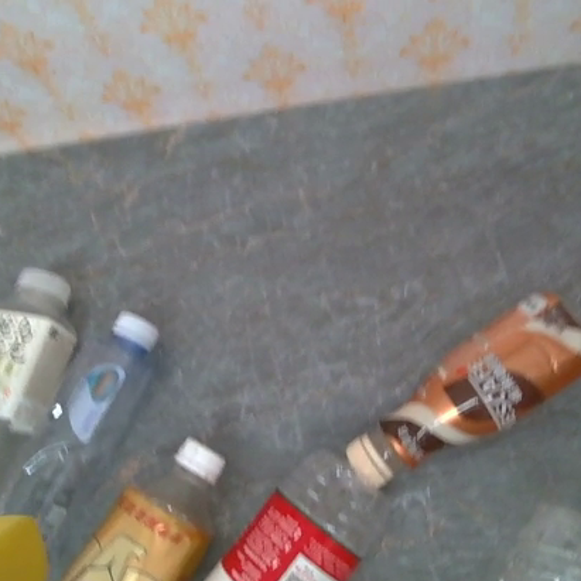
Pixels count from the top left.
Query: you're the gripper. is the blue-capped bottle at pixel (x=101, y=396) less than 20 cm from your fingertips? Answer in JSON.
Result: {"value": false}
